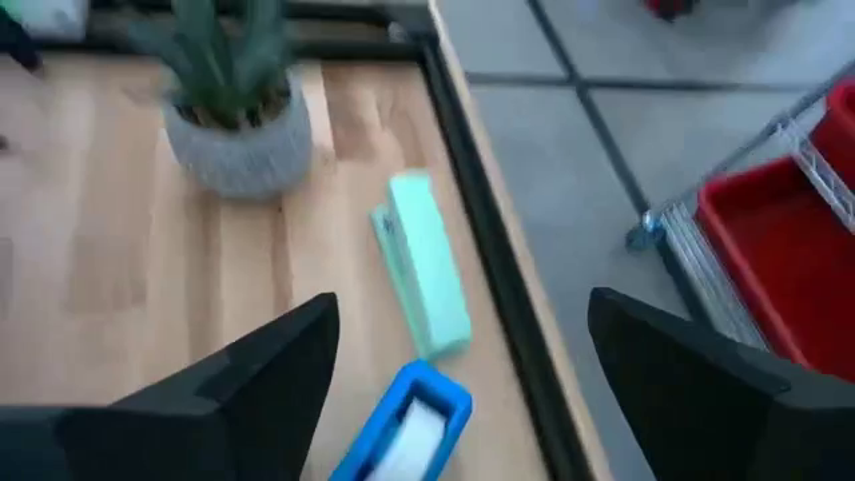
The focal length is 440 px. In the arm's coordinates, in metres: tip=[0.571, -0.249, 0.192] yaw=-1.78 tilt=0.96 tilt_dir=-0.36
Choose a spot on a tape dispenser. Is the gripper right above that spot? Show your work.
Tape dispenser: at (400, 426)
Going straight down, the gripper lands at: (390, 423)
Error right in the image ≈ 0.006 m
Error up in the image ≈ -0.001 m
Image right, in the arm's axes = (cos(yaw), sin(yaw)) = (cos(-1.78), sin(-1.78)) = (-0.208, -0.978)
Image up, in the arm's axes = (-sin(yaw), cos(yaw)) = (0.978, -0.208)
Move = error right × image right + error up × image up = 0.006 × (-0.208, -0.978) + (-0.001) × (0.978, -0.208) = (-0.002, -0.006) m
New position = tip + move = (0.571, -0.249) + (-0.002, -0.006) = (0.569, -0.255) m
Length of the move = √((-0.002)² + (-0.006)²) = 0.006 m
Lined up (within 0.02 m)? 0.006 < 0.02, so yes
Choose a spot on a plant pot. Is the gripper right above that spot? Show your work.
Plant pot: at (239, 144)
Going straight down, the gripper lands at: (390, 423)
Error right in the image ≈ -0.109 m
Error up in the image ≈ 0.164 m
Image right, in the arm's axes = (cos(yaw), sin(yaw)) = (cos(-1.78), sin(-1.78)) = (-0.208, -0.978)
Image up, in the arm's axes = (-sin(yaw), cos(yaw)) = (0.978, -0.208)
Move = error right × image right + error up × image up = -0.109 × (-0.208, -0.978) + 0.164 × (0.978, -0.208) = (0.183, 0.072) m
New position = tip + move = (0.571, -0.249) + (0.183, 0.072) = (0.754, -0.177) m
Length of the move = √(0.183² + 0.072²) = 0.197 m
Lined up (within 0.02 m)? 0.197 ≥ 0.02, so no
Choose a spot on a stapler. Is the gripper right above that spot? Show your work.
Stapler: at (428, 279)
Going straight down, the gripper lands at: (390, 423)
Error right in the image ≈ 0.021 m
Error up in the image ≈ 0.088 m
Image right, in the arm's axes = (cos(yaw), sin(yaw)) = (cos(-1.78), sin(-1.78)) = (-0.208, -0.978)
Image up, in the arm's axes = (-sin(yaw), cos(yaw)) = (0.978, -0.208)
Move = error right × image right + error up × image up = 0.021 × (-0.208, -0.978) + 0.088 × (0.978, -0.208) = (0.082, -0.039) m
New position = tip + move = (0.571, -0.249) + (0.082, -0.039) = (0.653, -0.288) m
Length of the move = √(0.082² + (-0.039)²) = 0.091 m
Lined up (within 0.02 m)? 0.091 ≥ 0.02, so no
